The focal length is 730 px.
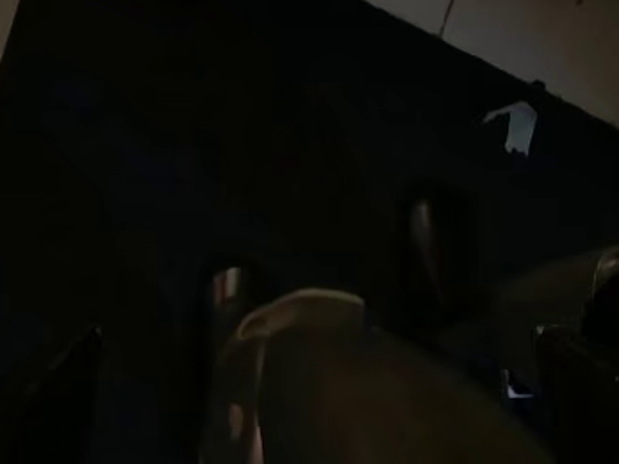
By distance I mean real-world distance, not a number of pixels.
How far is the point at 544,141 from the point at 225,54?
0.309 m

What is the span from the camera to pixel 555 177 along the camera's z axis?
0.706 metres

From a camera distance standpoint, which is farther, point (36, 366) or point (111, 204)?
point (111, 204)

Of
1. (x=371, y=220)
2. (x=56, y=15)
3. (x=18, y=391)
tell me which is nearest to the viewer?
(x=18, y=391)

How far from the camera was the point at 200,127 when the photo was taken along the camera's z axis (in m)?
0.623

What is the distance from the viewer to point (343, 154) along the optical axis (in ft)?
2.147

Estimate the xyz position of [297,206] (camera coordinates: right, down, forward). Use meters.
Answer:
(-0.012, -0.022, 0.648)

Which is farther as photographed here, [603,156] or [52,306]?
[603,156]

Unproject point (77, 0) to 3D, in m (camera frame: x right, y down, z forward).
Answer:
(-0.186, -0.185, 0.588)

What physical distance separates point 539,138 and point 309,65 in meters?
0.230

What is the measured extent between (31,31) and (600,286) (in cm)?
46.2

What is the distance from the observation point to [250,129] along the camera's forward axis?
63.3 cm

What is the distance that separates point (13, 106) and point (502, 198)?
43.8cm

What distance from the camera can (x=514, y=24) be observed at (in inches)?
26.88

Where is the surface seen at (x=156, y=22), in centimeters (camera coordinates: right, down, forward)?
(-12.6, -17.2, 60.5)

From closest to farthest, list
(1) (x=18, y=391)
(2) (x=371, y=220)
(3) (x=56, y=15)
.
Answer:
(1) (x=18, y=391), (3) (x=56, y=15), (2) (x=371, y=220)

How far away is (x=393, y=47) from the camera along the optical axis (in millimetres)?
657

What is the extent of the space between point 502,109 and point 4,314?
18.81 inches

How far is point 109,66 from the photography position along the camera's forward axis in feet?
1.967

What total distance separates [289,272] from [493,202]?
0.202m

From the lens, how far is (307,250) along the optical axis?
65.4 cm

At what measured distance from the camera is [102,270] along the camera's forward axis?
614 mm

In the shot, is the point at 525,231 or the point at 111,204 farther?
the point at 525,231
